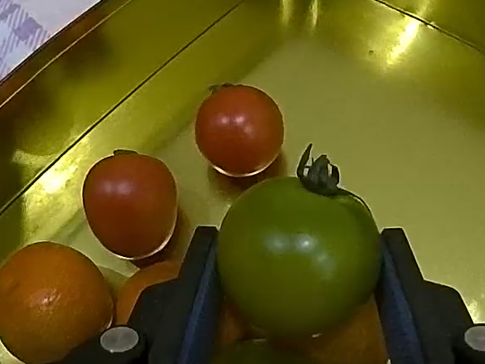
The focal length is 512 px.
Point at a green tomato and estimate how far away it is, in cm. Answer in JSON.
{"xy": [300, 265], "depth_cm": 10.0}
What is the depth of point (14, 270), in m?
0.131
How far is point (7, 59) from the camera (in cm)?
22.7
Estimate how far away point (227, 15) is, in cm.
23.5
